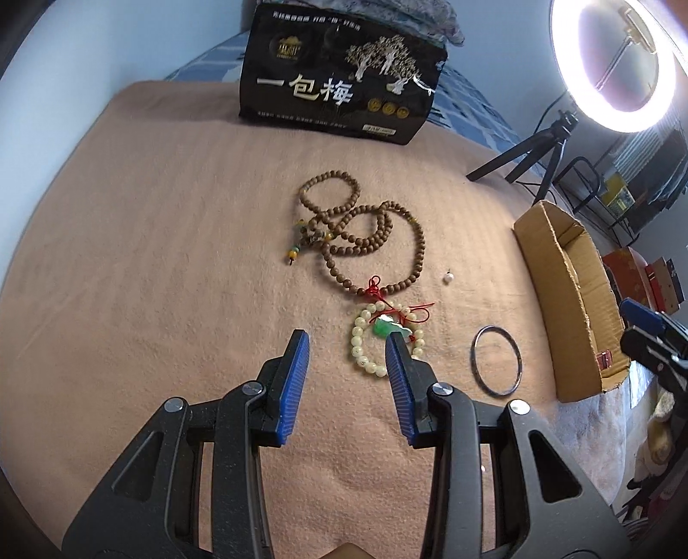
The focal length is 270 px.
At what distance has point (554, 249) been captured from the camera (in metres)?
0.236

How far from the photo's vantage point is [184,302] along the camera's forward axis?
0.517 feet

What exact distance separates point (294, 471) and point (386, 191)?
26.4 cm

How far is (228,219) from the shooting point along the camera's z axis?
199 mm

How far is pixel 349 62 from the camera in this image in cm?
22.9

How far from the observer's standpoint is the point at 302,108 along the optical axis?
26.0 centimetres

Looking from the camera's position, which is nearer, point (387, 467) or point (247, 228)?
point (387, 467)

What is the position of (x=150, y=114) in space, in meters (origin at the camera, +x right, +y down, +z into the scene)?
(-0.259, -0.210, 0.234)

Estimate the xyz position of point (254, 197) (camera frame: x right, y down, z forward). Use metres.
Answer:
(-0.080, -0.065, 0.217)

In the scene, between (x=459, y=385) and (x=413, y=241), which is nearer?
(x=459, y=385)

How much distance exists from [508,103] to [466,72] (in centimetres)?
38.4

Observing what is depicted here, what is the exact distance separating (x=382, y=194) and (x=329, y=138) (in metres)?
0.103

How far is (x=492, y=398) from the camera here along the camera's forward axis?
0.185m

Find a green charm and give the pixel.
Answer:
[387, 327]

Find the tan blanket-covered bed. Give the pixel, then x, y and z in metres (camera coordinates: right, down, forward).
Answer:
(171,257), at (-0.130, -0.010, 0.169)

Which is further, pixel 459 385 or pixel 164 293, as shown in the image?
pixel 459 385

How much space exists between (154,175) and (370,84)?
0.840ft

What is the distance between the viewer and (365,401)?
6.40 inches

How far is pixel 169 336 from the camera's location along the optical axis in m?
0.144

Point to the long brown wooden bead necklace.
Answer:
(366,231)
